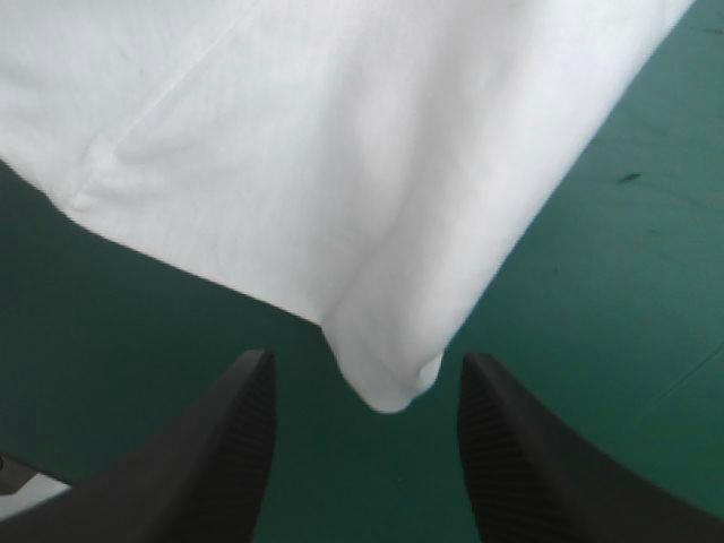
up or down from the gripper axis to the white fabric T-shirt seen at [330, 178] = Up
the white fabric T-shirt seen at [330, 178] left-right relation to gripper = Left
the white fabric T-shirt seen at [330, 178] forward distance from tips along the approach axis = 5.1 centimeters
